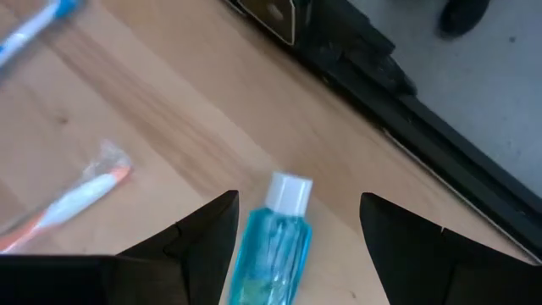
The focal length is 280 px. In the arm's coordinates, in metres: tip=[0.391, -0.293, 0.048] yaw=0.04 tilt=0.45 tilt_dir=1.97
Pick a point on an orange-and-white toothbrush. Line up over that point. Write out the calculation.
Orange-and-white toothbrush: pixel (69, 203)
Where the gripper would land: (303, 197)
Offset right in the picture ≈ -0.147 m
Offset up in the picture ≈ -0.007 m
Picture right, in the arm's axes = (cos(yaw), sin(yaw)) = (cos(0.04), sin(0.04)) = (0.999, 0.040)
Picture up, in the arm's axes = (-sin(yaw), cos(yaw)) = (-0.040, 0.999)
Move = offset right × picture right + offset up × picture up = -0.147 × (0.999, 0.040) + (-0.007) × (-0.040, 0.999) = (-0.147, -0.013) m
Target = tip + move = (0.391, -0.293) + (-0.147, -0.013) = (0.244, -0.306) m
Distance to move = √((-0.147)² + (-0.013)²) = 0.148 m
Already lined up (within 0.02 m)? 0.148 ≥ 0.02, so no
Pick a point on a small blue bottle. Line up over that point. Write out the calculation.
Small blue bottle: pixel (273, 241)
Where the gripper would land: (303, 197)
Offset right in the picture ≈ -0.015 m
Offset up in the picture ≈ -0.023 m
Picture right, in the arm's axes = (cos(yaw), sin(yaw)) = (cos(0.04), sin(0.04)) = (0.999, 0.040)
Picture up, in the arm's axes = (-sin(yaw), cos(yaw)) = (-0.040, 0.999)
Move = offset right × picture right + offset up × picture up = -0.015 × (0.999, 0.040) + (-0.023) × (-0.040, 0.999) = (-0.014, -0.024) m
Target = tip + move = (0.391, -0.293) + (-0.014, -0.024) = (0.377, -0.317) m
Distance to move = √((-0.014)² + (-0.024)²) = 0.028 m
Already lined up (within 0.02 m)? 0.028 ≥ 0.02, so no
